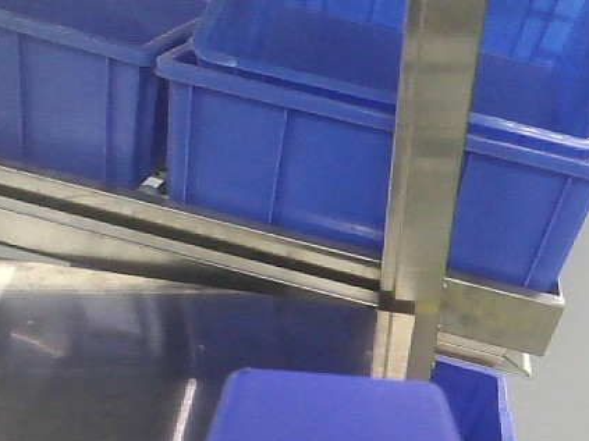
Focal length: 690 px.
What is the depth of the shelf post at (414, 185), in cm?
64.8
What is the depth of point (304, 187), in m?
0.742
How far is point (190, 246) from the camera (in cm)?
75.1
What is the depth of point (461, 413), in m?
1.319
